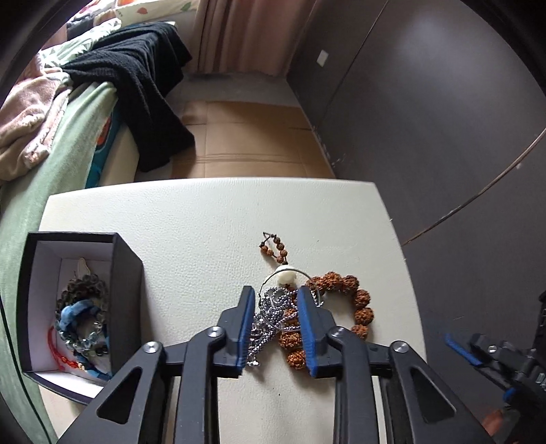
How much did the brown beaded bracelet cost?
The photo doesn't show its price, so I can't tell.
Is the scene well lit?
Yes, fairly bright and even.
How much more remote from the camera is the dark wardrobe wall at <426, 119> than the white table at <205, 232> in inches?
Roughly 9.2 in
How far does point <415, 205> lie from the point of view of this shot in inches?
Roughly 20.5 in
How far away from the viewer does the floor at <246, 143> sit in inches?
Roughly 33.8 in
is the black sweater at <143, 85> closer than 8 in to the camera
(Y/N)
N
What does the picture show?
A gripper with blue-tipped fingers reaches over a pile of beaded and silver jewelry on a white table, with an open black box of jewelry to the left and a bed with clothes behind it.
